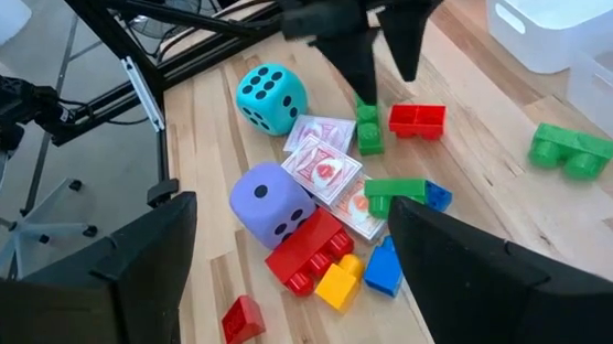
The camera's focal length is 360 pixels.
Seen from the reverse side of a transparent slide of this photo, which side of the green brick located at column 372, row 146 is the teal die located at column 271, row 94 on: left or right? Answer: right
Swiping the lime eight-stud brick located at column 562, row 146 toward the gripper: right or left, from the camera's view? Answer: left
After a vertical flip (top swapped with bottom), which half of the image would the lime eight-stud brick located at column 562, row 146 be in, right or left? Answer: right
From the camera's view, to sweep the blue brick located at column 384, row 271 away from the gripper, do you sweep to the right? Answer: yes
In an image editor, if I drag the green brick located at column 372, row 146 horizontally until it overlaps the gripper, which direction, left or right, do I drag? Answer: left
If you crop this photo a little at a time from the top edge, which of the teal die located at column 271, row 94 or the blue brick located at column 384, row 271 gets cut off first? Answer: the teal die
